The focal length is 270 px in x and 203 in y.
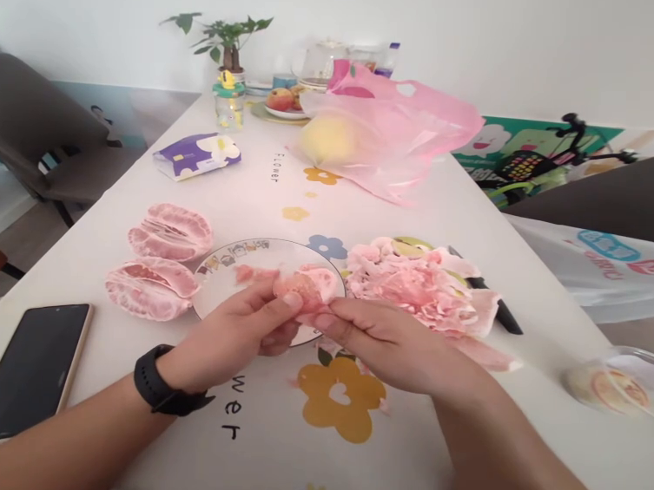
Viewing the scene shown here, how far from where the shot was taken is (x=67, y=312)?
27.7 cm

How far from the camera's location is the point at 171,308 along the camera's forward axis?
0.278 metres

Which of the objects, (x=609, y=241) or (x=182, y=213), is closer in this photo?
(x=182, y=213)

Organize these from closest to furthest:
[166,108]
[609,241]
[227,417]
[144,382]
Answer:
[144,382] < [227,417] < [609,241] < [166,108]

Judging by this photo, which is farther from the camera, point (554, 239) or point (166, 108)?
point (166, 108)

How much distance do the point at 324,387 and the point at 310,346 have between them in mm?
54

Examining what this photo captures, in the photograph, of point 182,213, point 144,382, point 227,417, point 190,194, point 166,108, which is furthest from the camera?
point 166,108

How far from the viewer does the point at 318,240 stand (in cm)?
48.1

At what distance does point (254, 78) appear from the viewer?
0.988 m

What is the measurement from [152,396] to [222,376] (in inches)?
2.13

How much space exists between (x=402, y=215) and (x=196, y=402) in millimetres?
509

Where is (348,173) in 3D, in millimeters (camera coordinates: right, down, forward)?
(41, -198, 574)

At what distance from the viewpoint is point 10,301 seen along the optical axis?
0.886 ft

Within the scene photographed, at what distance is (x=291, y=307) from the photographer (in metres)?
0.221

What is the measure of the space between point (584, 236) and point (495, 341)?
571mm

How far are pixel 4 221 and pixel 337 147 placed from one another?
1.725 m

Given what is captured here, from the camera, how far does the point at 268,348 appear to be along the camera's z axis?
242 mm

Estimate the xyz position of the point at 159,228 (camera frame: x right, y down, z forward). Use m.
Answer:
(-0.246, -0.033, 0.356)

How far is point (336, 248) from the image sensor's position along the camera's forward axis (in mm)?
472

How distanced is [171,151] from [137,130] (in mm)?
1021

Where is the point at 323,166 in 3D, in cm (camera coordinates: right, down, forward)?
(-0.8, -22.7, 59.3)

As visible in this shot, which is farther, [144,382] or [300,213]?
[300,213]

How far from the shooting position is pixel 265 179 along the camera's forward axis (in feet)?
1.903
